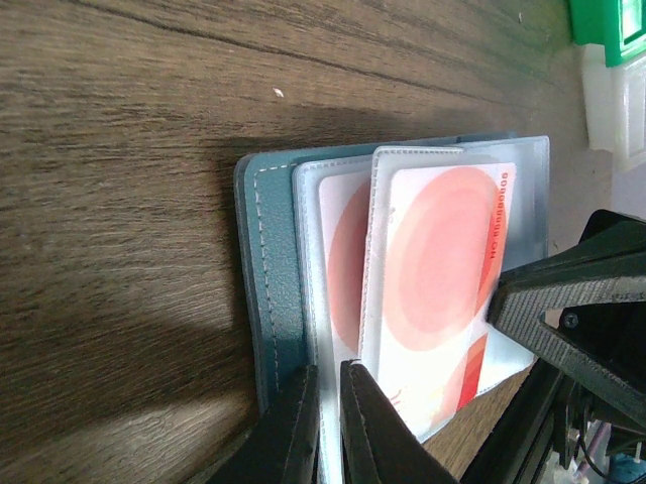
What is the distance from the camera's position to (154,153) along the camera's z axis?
0.070m

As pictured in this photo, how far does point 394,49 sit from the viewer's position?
0.126m

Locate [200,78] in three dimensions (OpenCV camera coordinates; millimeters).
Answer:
(-25, -32, 76)

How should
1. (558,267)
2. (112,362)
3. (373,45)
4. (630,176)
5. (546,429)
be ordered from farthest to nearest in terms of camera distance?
(630,176)
(546,429)
(558,267)
(373,45)
(112,362)

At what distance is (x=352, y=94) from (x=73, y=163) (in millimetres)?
75

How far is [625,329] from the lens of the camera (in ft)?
0.469

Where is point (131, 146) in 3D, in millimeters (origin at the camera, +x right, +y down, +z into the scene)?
(-33, -17, 67)

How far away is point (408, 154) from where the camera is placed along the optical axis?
9.7cm

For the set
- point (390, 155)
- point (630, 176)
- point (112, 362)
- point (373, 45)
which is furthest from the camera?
point (630, 176)

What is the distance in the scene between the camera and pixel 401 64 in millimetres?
130

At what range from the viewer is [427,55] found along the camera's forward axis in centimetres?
14.3

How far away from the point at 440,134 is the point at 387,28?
47 mm

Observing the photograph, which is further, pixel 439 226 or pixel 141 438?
pixel 439 226

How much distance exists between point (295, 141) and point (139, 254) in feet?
0.149

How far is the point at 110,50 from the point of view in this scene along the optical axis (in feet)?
0.210

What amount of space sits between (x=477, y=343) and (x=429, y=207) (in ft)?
0.196

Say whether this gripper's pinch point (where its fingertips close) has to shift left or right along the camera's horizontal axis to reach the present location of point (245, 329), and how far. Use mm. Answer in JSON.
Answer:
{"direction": "left", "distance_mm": 19}

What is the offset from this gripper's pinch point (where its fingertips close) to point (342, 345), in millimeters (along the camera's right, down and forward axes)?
(3, -10, 3)

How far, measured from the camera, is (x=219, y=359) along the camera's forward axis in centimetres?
8.2

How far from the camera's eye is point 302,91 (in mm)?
97

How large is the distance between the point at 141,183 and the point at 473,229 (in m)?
0.090

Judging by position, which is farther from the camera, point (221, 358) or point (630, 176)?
point (630, 176)

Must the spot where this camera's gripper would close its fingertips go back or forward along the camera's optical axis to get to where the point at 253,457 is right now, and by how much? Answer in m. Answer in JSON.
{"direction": "back", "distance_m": 0.039}

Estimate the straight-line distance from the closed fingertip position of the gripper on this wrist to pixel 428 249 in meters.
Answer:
0.045

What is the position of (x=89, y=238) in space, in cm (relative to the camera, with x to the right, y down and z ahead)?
(-3.8, -0.1, 6.3)

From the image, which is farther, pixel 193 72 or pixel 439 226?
pixel 439 226

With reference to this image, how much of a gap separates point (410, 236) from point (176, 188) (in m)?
0.057
